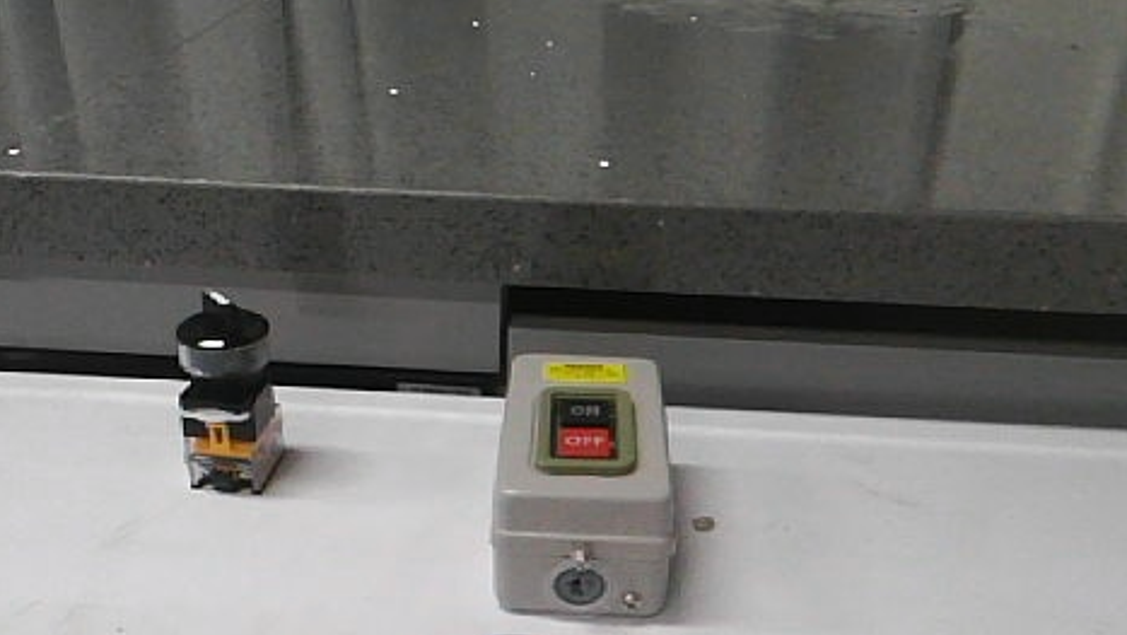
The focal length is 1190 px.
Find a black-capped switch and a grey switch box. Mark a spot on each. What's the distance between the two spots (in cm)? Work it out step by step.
Black-capped switch: at (228, 402), depth ≈ 44.0 cm
Grey switch box: at (587, 481), depth ≈ 37.8 cm
Difference across the image ≈ 13.0 cm
Depth difference = 44.0 − 37.8 = 6.2 cm
Distance = √(difference across the image² + depth difference²) = √(13.0² + 6.2²) = 14.4 cm
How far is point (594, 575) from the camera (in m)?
0.383
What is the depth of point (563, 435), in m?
0.399
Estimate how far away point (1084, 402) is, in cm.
50.8
